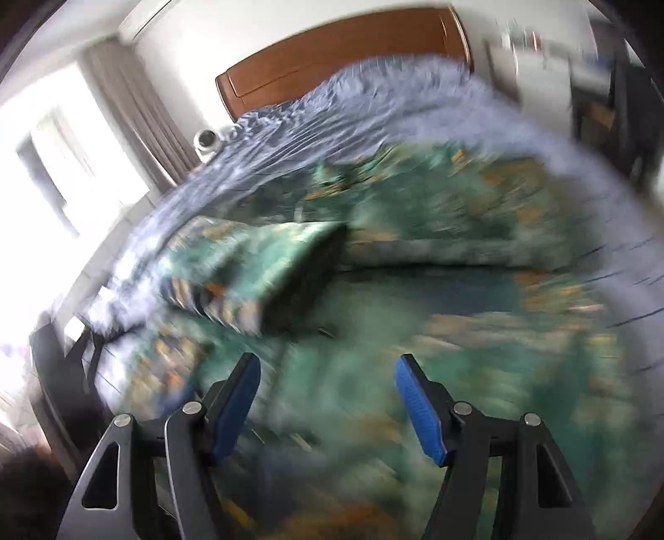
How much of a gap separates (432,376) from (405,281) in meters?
0.09

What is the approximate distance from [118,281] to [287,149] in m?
0.68

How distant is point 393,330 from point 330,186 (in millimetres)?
291

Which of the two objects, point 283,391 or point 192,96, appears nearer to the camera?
point 283,391

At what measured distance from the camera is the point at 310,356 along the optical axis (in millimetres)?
194

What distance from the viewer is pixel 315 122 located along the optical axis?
1.02m

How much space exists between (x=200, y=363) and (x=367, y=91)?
1.36m

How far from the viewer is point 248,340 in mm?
231

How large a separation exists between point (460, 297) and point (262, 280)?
176 millimetres

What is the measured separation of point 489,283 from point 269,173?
23.06 inches

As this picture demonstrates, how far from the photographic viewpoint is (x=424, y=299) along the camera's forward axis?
19.7 cm

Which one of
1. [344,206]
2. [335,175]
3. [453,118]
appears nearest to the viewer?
[344,206]

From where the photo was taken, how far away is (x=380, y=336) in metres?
0.19

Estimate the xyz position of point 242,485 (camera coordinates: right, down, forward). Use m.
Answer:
(-0.068, 0.161, 0.134)

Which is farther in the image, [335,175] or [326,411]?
[335,175]

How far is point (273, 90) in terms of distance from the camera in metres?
1.50

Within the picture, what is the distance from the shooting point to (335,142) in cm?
64.4

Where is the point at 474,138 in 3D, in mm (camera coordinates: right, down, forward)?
(290, -273, 415)

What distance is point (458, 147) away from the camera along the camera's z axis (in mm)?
342

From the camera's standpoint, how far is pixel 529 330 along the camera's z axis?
140mm

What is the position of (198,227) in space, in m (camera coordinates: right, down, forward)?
(-0.236, -0.079, 0.411)

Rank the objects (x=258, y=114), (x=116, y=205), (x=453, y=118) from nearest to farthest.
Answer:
(x=453, y=118)
(x=258, y=114)
(x=116, y=205)

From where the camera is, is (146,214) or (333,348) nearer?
(333,348)
